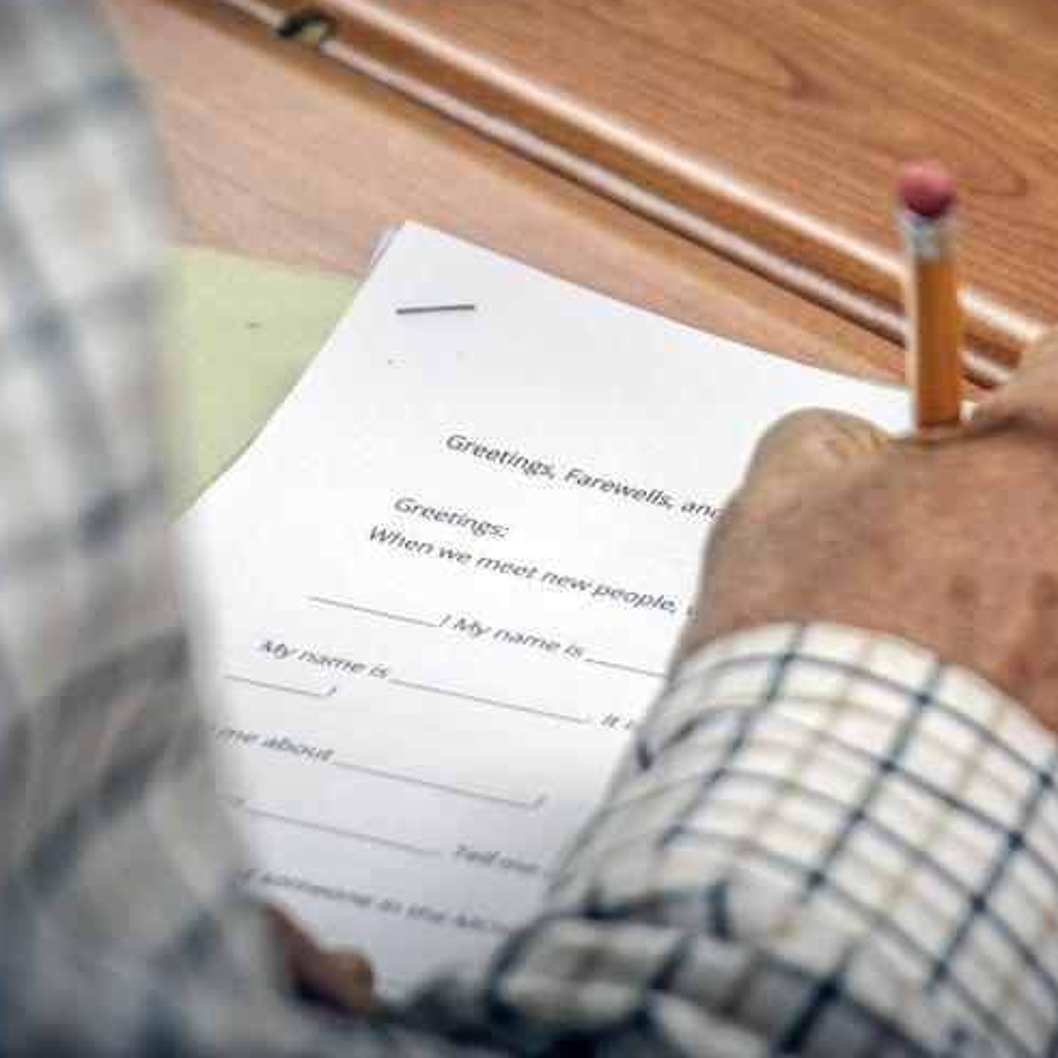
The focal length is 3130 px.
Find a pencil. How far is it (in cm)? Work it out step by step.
Position in the image: (931, 294)
Endpoints: (923, 162), (940, 423)
Size in the image = √((940 − 923)² + (423 − 162)²) = 262 px
Physical size ≈ 4.7 cm
Depth = focal length × physical size / size in the image = 3130 × 4.7 / 262 = 56.1 cm
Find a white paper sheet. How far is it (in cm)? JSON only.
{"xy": [602, 572], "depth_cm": 62.6}
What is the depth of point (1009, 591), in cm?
54.0
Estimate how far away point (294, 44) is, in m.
0.777
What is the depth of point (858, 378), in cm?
66.6
